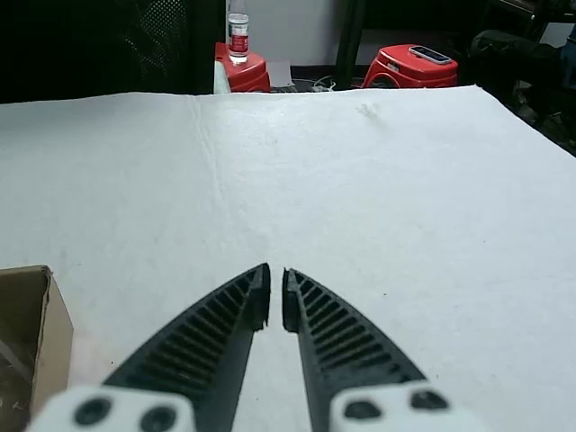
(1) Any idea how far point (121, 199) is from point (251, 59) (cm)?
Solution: I'd say 107.8cm.
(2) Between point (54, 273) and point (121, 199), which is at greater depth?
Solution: Farther: point (121, 199)
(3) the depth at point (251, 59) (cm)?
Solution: Estimated at 127.1cm.
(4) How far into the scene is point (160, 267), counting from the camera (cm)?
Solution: The camera is 25.9cm from point (160, 267).
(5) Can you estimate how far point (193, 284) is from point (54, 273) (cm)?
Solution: 8.4cm
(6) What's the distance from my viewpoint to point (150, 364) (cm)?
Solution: It's 8.5cm away.
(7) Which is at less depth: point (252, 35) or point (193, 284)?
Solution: Point (193, 284) is nearer the lens.
